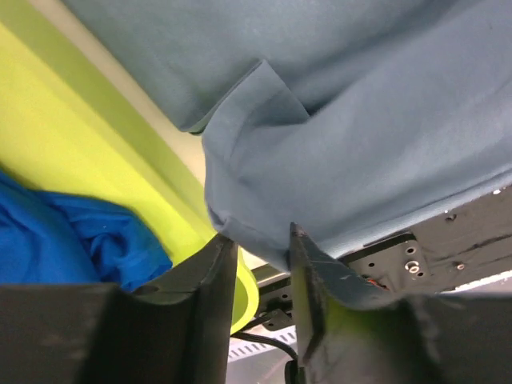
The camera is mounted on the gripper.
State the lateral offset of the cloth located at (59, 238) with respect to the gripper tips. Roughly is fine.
Around 17 cm to the left.
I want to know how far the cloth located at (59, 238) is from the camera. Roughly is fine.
Around 26 cm.
